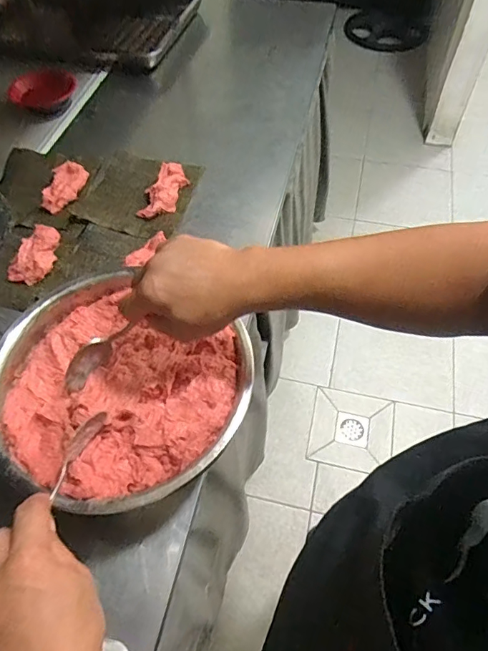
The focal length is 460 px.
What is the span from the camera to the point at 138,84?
1.074 meters

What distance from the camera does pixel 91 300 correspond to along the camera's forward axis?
23.37 inches

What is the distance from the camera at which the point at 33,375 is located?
0.534m

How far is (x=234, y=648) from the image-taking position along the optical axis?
3.628 ft

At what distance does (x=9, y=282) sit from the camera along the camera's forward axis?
0.717 metres

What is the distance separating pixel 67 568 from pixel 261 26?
129.0cm

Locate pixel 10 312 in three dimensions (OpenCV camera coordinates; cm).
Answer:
(-34.4, -1.8, 67.2)

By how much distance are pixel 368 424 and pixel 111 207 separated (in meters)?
1.026

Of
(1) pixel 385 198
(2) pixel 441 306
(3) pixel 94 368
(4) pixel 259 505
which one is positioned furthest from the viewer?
(1) pixel 385 198

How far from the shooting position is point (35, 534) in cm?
31.7

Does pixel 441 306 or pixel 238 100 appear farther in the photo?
pixel 238 100

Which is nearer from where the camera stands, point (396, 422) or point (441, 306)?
point (441, 306)

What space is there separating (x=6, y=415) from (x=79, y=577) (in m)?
0.243

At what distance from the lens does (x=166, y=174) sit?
81.4 centimetres

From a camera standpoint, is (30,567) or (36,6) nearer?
(30,567)

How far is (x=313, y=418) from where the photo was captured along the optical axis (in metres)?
1.440

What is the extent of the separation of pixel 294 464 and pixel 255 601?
1.223 ft

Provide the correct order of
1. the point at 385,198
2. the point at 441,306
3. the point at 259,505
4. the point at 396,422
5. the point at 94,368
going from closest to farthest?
the point at 441,306 → the point at 94,368 → the point at 259,505 → the point at 396,422 → the point at 385,198

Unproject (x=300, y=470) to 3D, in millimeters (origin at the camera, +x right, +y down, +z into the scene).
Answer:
(169, 431, 1359)

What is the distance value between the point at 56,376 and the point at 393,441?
113.7 centimetres

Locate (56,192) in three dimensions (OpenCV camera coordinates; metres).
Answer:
(-0.332, -0.236, 0.806)

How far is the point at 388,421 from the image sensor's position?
4.716ft

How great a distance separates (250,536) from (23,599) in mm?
1048
